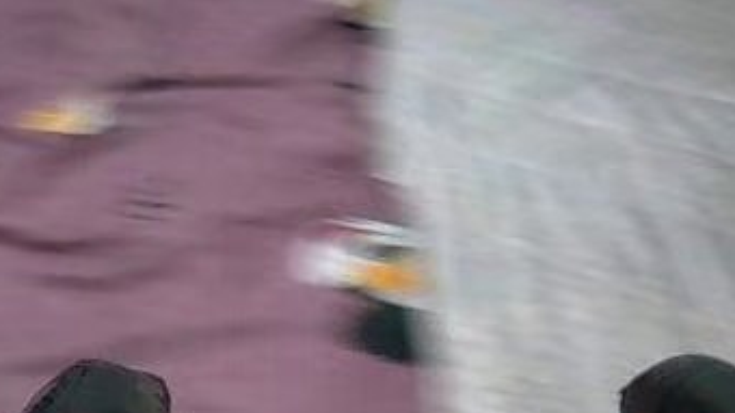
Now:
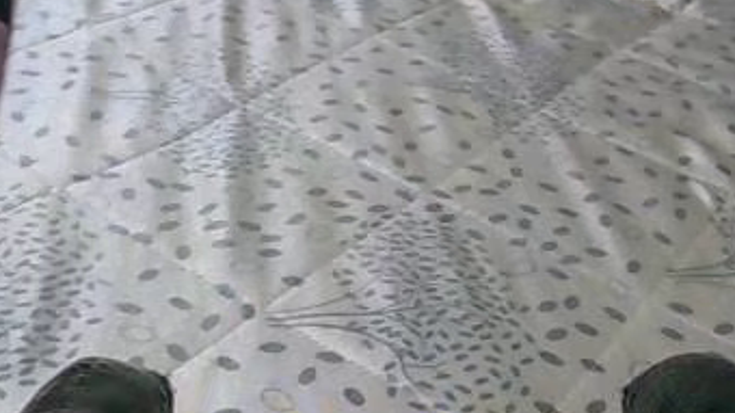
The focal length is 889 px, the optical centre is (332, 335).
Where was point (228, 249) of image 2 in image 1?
out of view
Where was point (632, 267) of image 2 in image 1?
out of view
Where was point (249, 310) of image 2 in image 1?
out of view
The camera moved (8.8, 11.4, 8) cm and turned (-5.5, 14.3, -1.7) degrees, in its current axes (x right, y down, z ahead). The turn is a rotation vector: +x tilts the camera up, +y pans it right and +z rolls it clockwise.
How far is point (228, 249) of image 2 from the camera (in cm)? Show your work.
In image 1: out of view, so can't triangulate
Estimated depth ≈ 32.0 cm
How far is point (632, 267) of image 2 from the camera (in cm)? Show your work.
In image 1: out of view, so can't triangulate
Estimated depth ≈ 34.2 cm
